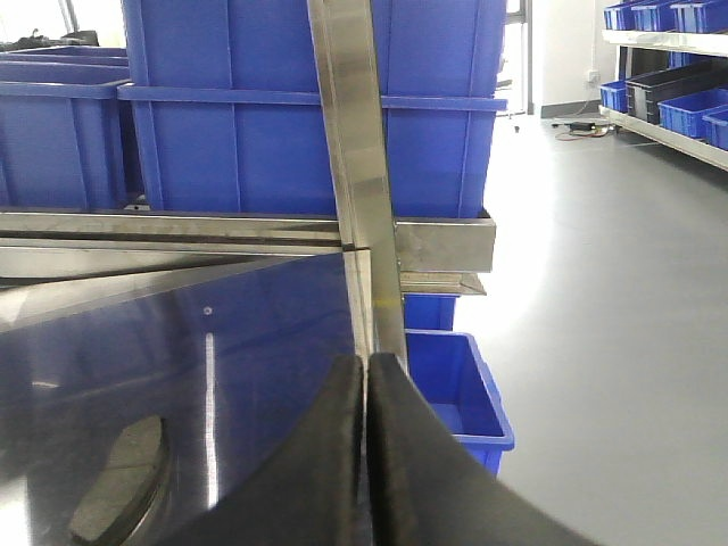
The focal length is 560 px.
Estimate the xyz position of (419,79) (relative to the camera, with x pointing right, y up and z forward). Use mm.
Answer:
(70, 223, 719)

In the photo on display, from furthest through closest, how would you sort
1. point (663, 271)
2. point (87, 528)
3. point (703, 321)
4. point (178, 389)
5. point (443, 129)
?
1. point (663, 271)
2. point (703, 321)
3. point (443, 129)
4. point (178, 389)
5. point (87, 528)

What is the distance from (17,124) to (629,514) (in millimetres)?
1493

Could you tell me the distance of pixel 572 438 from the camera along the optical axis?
5.382ft

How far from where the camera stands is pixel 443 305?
1.39 m

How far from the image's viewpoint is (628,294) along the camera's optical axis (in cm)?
240.2

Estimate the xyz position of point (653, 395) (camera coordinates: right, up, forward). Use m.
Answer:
(0.907, -0.446, 1.781)

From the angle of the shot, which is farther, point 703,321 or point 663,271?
point 663,271

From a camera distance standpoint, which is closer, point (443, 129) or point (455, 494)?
point (455, 494)

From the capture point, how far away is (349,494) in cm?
7.4

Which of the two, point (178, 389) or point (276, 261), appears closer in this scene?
point (178, 389)

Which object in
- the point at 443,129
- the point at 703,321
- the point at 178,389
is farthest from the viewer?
the point at 703,321

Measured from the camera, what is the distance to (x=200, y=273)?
649mm

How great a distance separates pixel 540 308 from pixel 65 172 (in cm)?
201.9

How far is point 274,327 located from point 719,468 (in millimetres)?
1482

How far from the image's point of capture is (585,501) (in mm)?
1424

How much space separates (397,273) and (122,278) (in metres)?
0.33

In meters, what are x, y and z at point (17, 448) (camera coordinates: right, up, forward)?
(-0.230, -0.130, 0.376)

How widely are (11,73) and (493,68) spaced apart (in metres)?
0.70

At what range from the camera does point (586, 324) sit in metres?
2.21

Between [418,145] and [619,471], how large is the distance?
1.21m

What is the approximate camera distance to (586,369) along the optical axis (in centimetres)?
194.3

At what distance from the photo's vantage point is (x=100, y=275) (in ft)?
2.29
